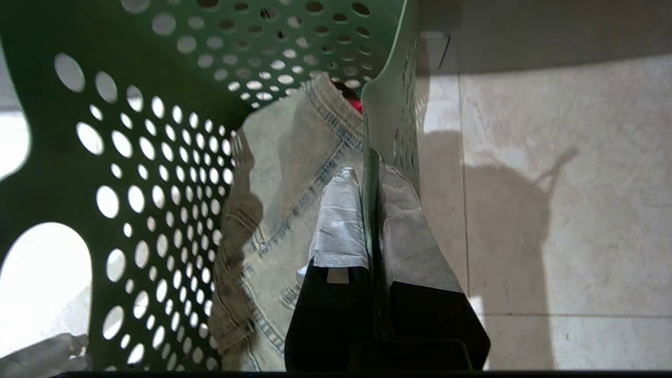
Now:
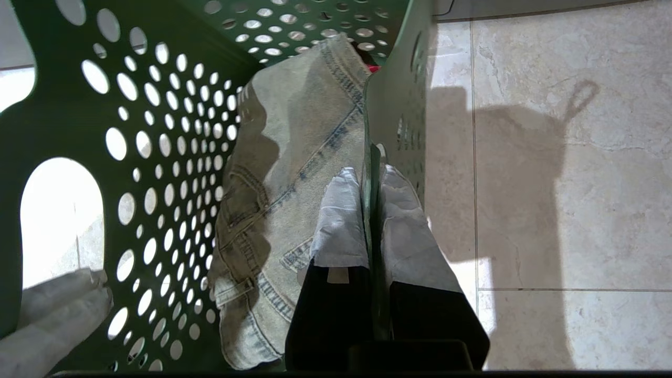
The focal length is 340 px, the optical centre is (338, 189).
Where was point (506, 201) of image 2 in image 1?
[494, 231]
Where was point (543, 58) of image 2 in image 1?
[521, 107]
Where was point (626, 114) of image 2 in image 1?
[595, 156]
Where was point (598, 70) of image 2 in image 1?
[568, 118]
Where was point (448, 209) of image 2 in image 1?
[441, 239]
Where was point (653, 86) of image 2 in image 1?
[616, 133]
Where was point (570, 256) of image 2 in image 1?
[554, 283]
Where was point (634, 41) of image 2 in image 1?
[597, 95]
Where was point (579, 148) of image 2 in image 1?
[557, 185]
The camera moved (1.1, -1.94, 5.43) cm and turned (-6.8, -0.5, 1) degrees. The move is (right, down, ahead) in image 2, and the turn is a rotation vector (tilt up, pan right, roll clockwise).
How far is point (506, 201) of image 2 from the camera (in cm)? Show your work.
Match in image 1: (494, 231)
Lens distortion: small
Without the rotation = (494, 231) rotated by (6.8, 0.5, -1) degrees = (497, 188)
Disparity in y = 188 − 201 = -13 px
Pixels from centre = 188 − 189 = -1 px
Depth = (focal length × move down − pixels from centre × move ahead) / disparity = (340 × (-1.94) − (-1) × 5.43) / (-13) = (-659.6 − (-5.43)) / (-13) = -654.17 / (-13) = 50.3 cm
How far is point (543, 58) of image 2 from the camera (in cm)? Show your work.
Match in image 1: (521, 107)
Lens distortion: small
Without the rotation = (521, 107) rotated by (6.8, 0.5, -1) degrees = (530, 59)
Disparity in x = 530 − 543 = -13 px
Pixels from centre = 530 − 338 = 192 px
Depth = (focal length × move right − pixels from centre × move ahead) / disparity = (340 × 1.1 − 192 × 5.43) / (-13) = (374 − 1042.56) / (-13) = -668.56 / (-13) = 51.4 cm
